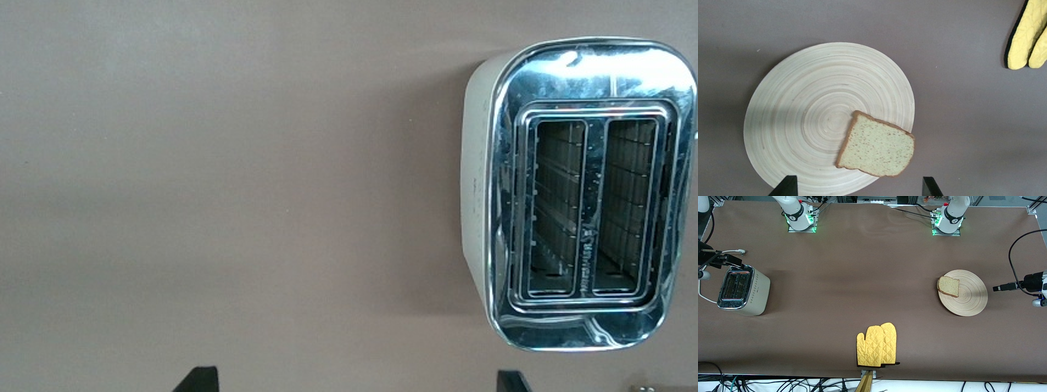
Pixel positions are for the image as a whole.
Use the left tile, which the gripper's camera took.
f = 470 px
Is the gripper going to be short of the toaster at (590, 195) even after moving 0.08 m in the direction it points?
yes
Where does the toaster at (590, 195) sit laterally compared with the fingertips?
From here, 0.162 m to the right.
